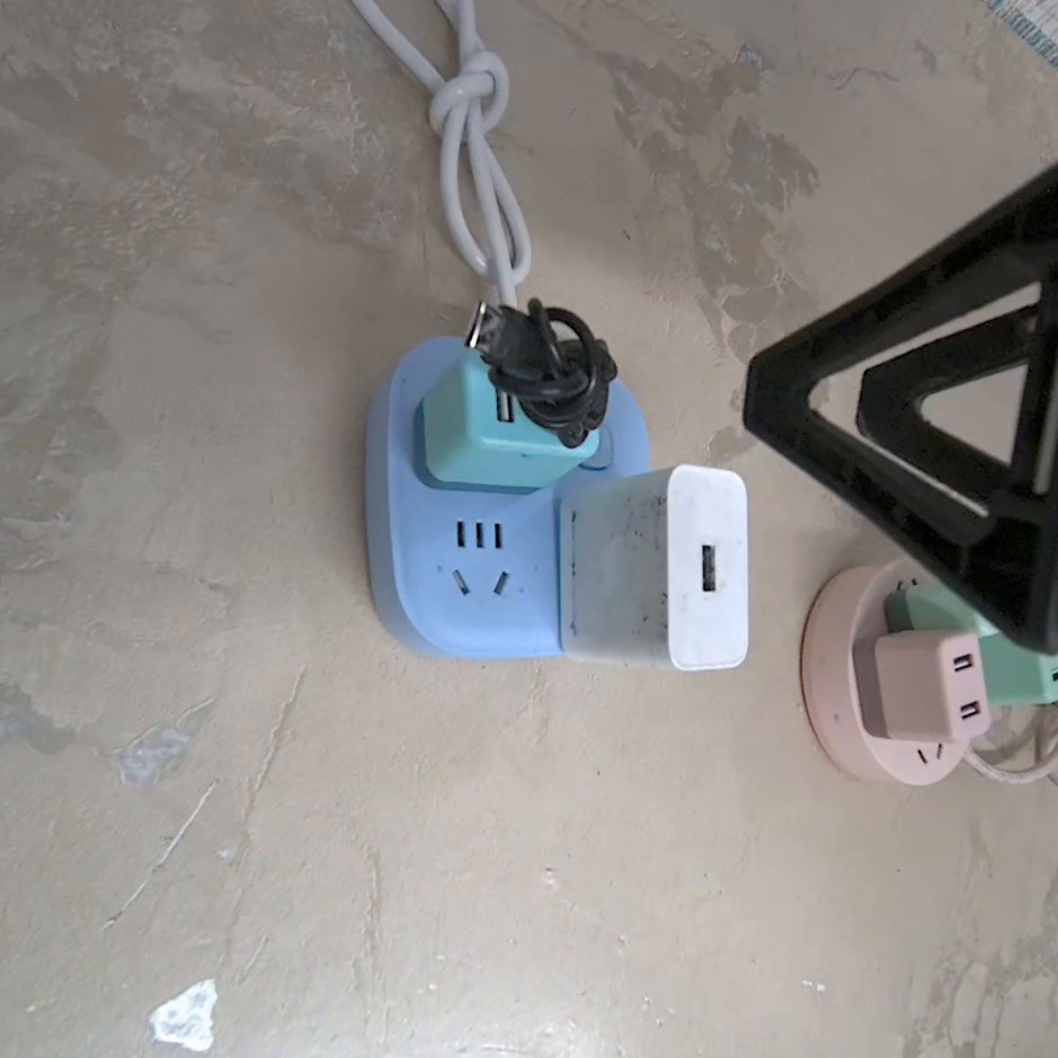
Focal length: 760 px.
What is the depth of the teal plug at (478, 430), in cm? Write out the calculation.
Actual size ~ 4.3 cm
Edge pixels: (425, 396), (555, 481)
Size in the image = sqrt((555 - 425)**2 + (481 - 396)**2) = 155 px
Distance = focal length * actual size / size in the image = 760 * 4.3 / 155 = 21.1 cm
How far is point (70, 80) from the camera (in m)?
0.20
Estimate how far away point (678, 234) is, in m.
0.32
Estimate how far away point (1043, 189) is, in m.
0.12
